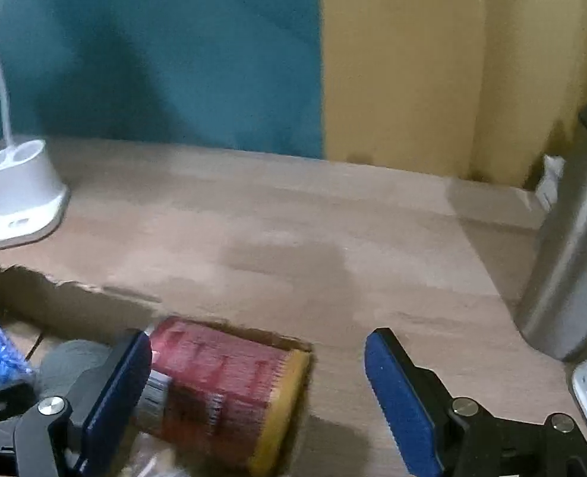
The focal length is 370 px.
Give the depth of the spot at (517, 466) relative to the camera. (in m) It's roughly 0.061 m from the lens.
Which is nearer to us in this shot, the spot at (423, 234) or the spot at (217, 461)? I'd say the spot at (217, 461).
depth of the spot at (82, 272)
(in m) Close to 0.279 m.
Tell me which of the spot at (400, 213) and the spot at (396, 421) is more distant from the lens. The more distant is the spot at (400, 213).
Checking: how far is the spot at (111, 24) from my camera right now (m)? About 0.335 m from the camera.
